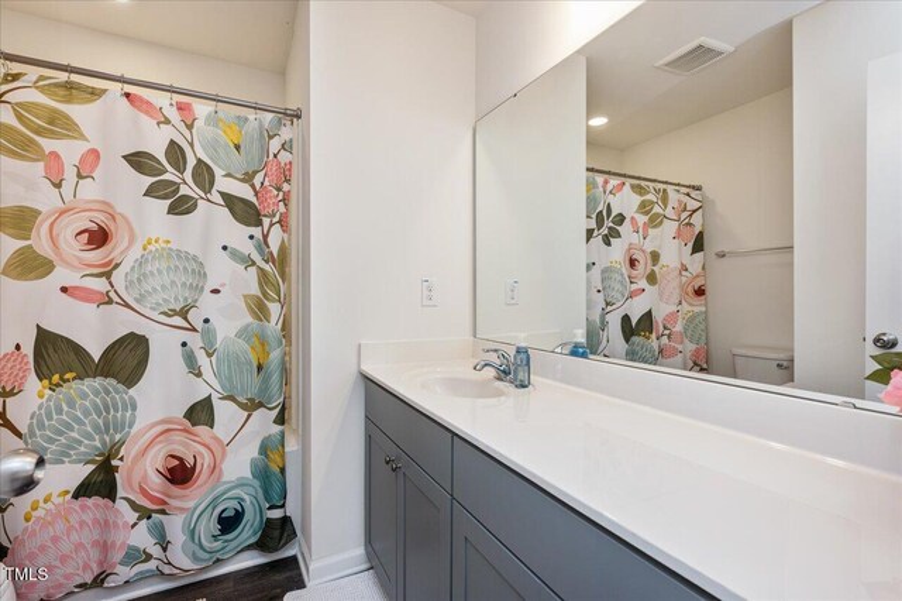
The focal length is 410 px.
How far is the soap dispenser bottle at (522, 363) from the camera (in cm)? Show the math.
Endpoints: (520, 338), (520, 388)
Real span ≈ 17.9 cm
Span in pixels = 388 - 338 = 50 px
Distance = focal length · real span / span in pixels = 410 · 17.9 / 50 = 146.8 cm
